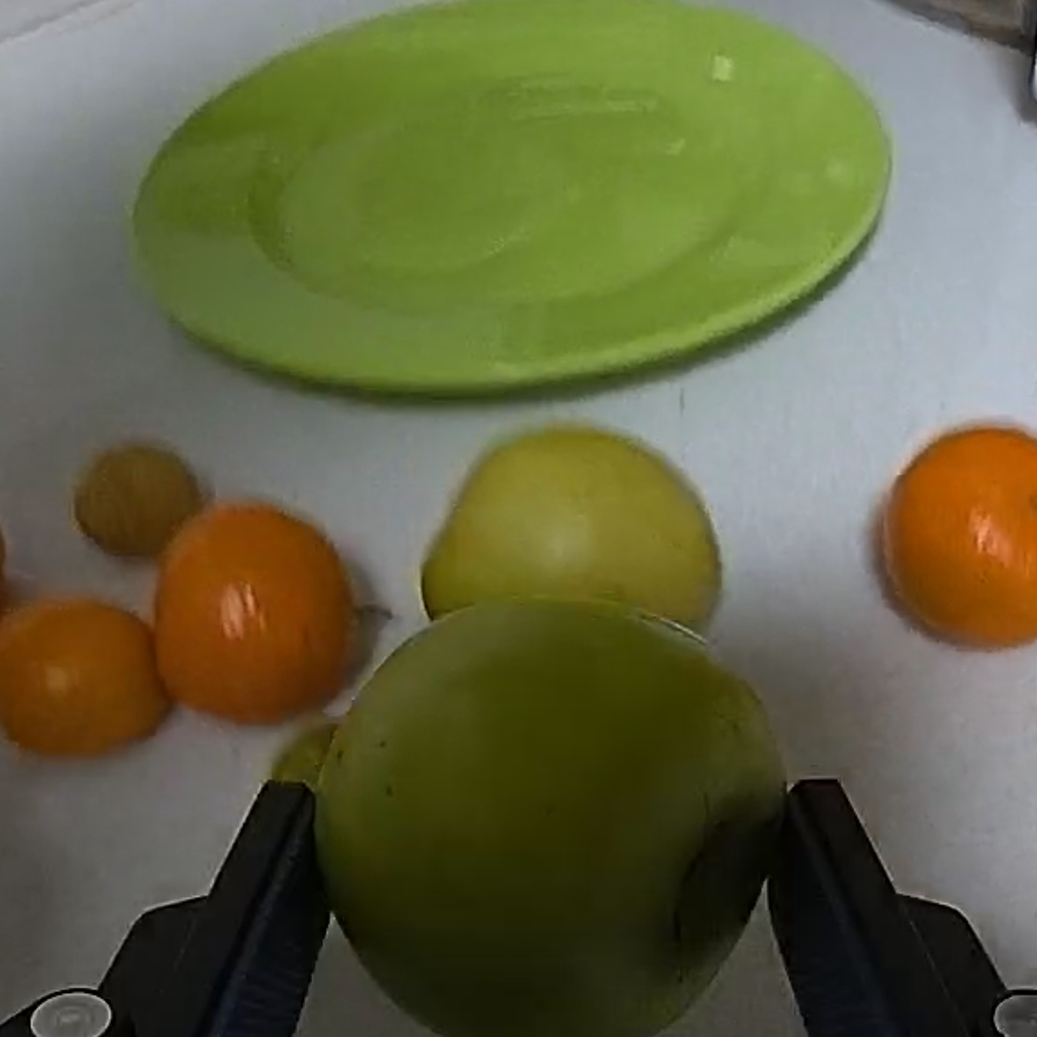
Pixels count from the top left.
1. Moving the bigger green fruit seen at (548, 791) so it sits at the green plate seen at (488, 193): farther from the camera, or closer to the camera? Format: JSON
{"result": "farther"}
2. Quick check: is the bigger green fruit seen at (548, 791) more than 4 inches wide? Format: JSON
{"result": false}
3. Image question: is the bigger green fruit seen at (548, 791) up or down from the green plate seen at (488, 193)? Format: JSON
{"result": "down"}
